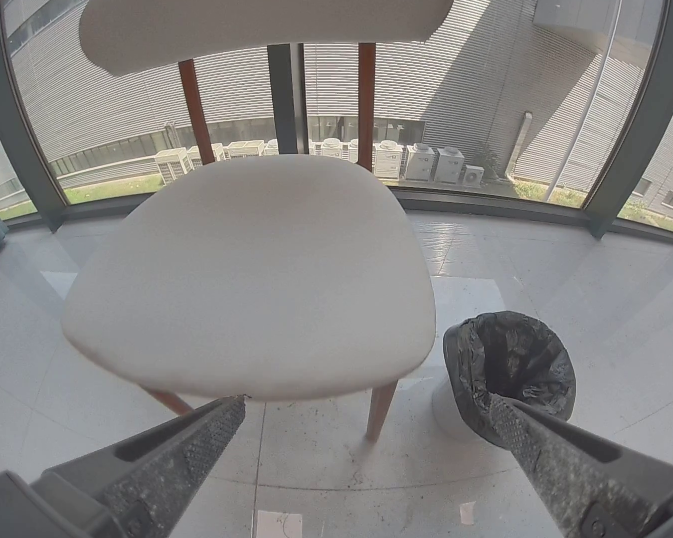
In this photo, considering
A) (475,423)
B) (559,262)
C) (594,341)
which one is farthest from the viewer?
(559,262)

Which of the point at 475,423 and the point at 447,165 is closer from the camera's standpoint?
the point at 475,423

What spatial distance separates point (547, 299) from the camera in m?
0.714

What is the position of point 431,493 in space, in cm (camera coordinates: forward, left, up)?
(40.3, -18.5, -45.7)

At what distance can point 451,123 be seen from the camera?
0.770 metres

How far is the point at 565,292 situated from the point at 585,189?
0.604m

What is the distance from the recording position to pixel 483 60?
0.585m

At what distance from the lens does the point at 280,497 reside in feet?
1.324

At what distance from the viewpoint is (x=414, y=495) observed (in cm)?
40.3

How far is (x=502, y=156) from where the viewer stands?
2.763 ft

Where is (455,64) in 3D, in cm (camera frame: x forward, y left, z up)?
(61.1, -34.2, 61.5)

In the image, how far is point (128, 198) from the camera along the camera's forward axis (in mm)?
994

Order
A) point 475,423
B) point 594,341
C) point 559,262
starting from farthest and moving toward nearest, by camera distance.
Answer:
1. point 559,262
2. point 594,341
3. point 475,423

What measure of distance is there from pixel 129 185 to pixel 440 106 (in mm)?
1305

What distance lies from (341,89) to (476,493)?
43.40 inches

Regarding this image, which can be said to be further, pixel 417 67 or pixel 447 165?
pixel 447 165

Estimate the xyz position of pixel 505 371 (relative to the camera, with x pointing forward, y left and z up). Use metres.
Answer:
(0.414, -0.317, -0.194)

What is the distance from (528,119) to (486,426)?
0.981m

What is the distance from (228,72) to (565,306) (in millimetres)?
1299

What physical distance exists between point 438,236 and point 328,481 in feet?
2.722

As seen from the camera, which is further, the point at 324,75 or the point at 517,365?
the point at 324,75

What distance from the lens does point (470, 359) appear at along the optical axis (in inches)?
14.36

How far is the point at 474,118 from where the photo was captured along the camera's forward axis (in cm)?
74.2
